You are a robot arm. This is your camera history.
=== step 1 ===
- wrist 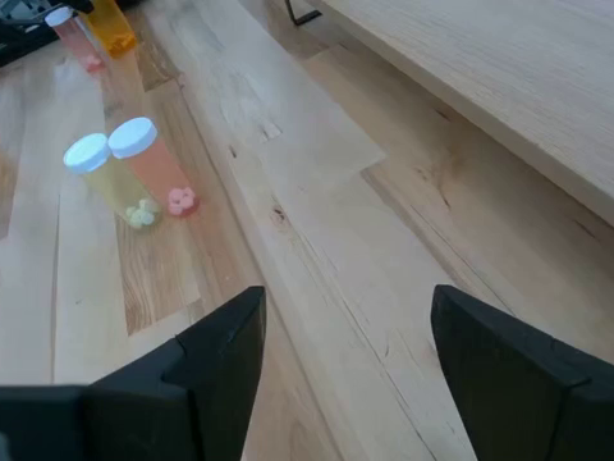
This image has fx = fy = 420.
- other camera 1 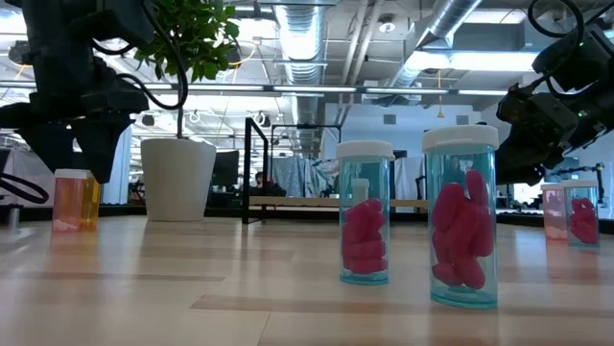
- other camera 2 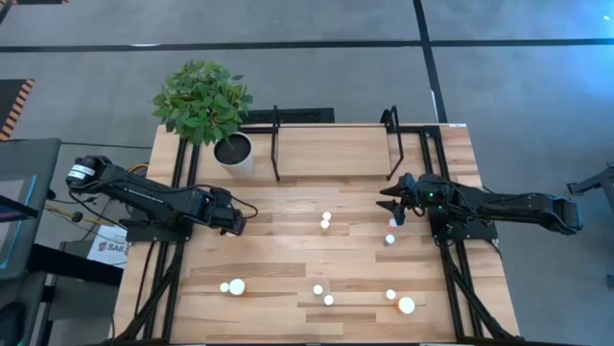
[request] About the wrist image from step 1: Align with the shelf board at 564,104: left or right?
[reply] right
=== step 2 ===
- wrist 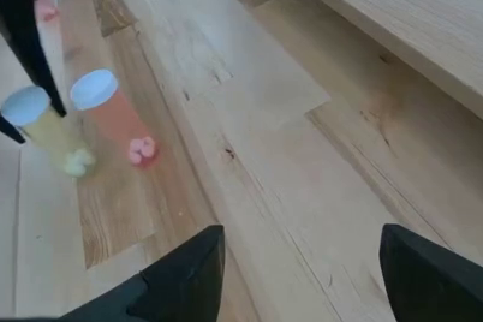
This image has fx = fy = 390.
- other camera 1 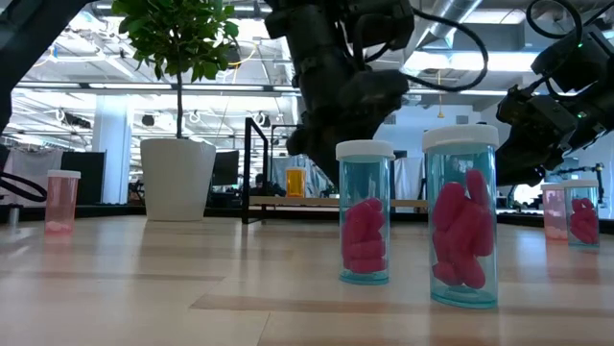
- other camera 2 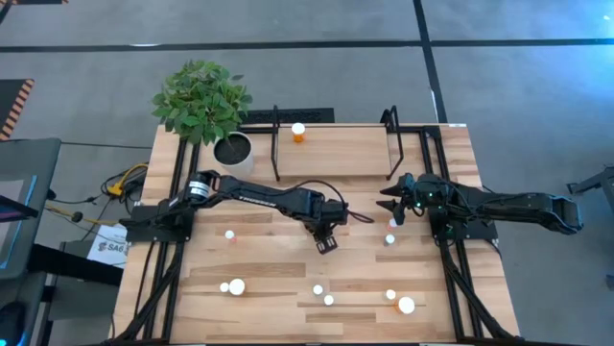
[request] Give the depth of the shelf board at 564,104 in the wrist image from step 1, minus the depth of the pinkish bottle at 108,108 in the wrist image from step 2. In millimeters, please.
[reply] -53 millimeters
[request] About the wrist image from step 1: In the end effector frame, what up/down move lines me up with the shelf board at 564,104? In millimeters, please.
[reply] 45 millimeters up
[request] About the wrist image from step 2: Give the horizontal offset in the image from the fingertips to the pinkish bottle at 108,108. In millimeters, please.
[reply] 105 millimeters to the left
